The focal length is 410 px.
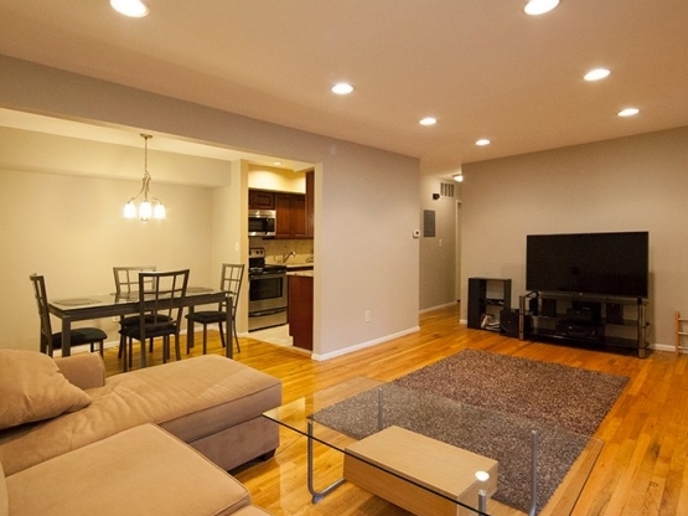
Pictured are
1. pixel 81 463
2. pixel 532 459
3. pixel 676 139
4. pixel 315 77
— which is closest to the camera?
pixel 81 463

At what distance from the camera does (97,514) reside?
1.21 meters

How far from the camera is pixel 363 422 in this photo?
235 cm

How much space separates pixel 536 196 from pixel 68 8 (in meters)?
5.47

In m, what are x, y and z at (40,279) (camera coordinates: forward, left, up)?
(3.67, 2.75, -0.19)

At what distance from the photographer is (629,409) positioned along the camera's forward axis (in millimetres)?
3147

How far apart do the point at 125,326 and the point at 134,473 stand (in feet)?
10.4

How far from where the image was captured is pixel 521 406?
10.4ft

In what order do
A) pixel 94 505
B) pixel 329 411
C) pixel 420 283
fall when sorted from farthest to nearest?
pixel 420 283 > pixel 329 411 > pixel 94 505

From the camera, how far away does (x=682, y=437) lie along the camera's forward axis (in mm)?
2723

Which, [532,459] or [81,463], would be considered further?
[532,459]

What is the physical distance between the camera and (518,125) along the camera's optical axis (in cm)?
420

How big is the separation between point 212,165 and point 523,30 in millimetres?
4472

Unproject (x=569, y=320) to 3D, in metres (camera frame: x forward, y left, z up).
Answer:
(5.05, -2.78, -0.77)

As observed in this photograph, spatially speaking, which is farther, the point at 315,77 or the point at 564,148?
the point at 564,148

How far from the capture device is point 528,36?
7.61 feet

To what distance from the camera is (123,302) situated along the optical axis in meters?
3.91

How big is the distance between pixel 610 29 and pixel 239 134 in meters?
2.85

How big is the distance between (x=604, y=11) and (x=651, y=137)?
3479 mm

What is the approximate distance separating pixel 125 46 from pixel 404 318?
4.46 meters

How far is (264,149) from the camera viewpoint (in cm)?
393

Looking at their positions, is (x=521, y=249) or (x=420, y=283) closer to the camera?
(x=521, y=249)

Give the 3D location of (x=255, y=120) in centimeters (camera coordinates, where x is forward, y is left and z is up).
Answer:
(385, 84, 131)
